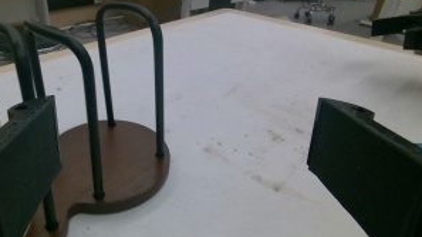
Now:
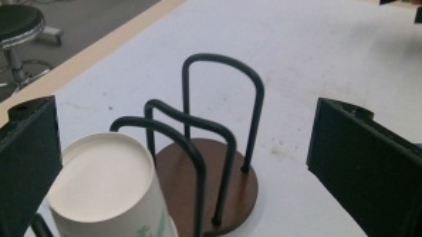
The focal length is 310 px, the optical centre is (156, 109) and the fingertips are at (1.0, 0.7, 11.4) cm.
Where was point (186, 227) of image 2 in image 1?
[61, 196]
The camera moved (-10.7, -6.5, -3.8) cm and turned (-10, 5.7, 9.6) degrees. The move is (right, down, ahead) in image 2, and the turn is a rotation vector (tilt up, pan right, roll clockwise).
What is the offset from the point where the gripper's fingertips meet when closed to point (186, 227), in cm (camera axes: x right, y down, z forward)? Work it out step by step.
Match in image 1: (61, 196)
Lens distortion: small
Without the rotation = (61, 196) rotated by (10, -5.7, -9.6) degrees = (42, 159)
Shift in x = 42 - 186 = -144 px
Pixels from centre = 42 - 156 = -114 px
Depth = (focal length × move right - pixels from centre × move ahead) / shift = (310 × (-10.7) - (-114) × (-3.8)) / (-144) = (-3317 - 433.2) / (-144) = -3750.2 / (-144) = 26.0 cm
Right of the camera = (x - centre x) × depth / focal length = (186 - 156) × 26.0 / 310 = 2.5 cm
Down from the camera = (y - centre y) × depth / focal length = (227 - 109) × 26.0 / 310 = 9.9 cm
Offset = (right, down, depth) - fingertips = (2.5, 9.9, 26.0) - (1.0, 0.7, 11.4) = (1.5, 9.2, 14.6) cm
Between the fingers? no
